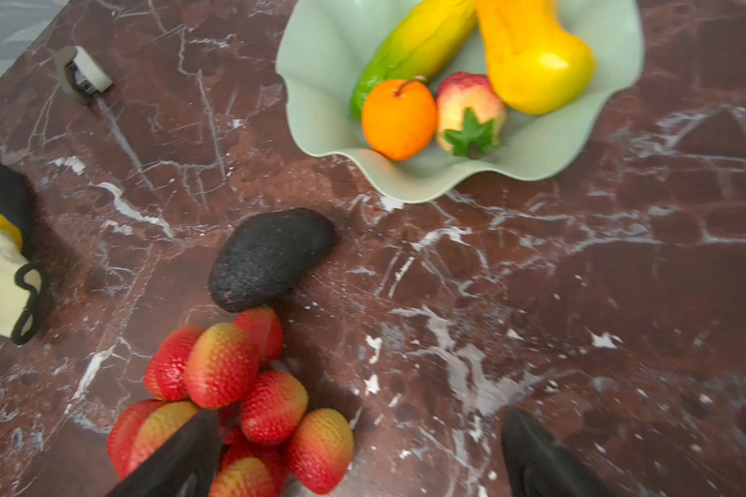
What would the camera-frame (x forward, y left, z up) coordinates of the dark avocado be, in centimetres, if you shifted the origin to the gripper's fingertips? (10.9, 5.0, 4.8)
